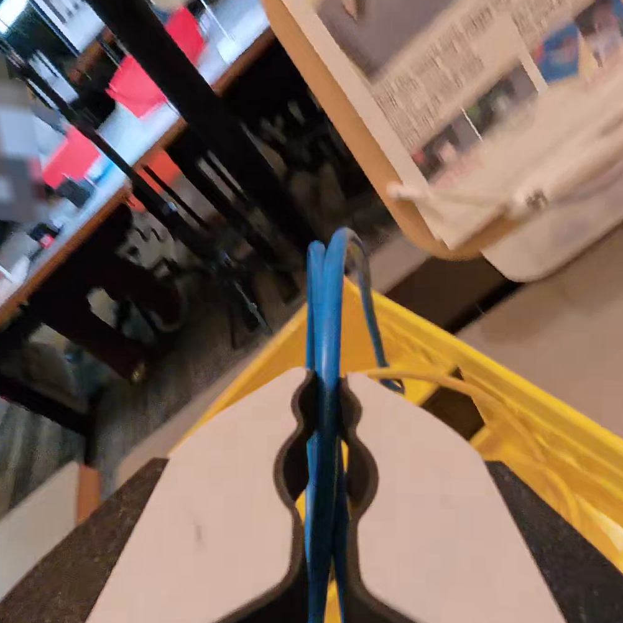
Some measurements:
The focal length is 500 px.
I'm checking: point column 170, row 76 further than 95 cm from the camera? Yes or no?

no

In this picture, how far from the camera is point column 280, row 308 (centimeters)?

200.2 cm

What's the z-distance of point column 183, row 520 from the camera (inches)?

3.0 in

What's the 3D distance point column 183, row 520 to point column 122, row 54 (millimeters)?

2614 mm

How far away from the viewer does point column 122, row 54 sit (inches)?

93.0 in

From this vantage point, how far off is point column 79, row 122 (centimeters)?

138.9 cm

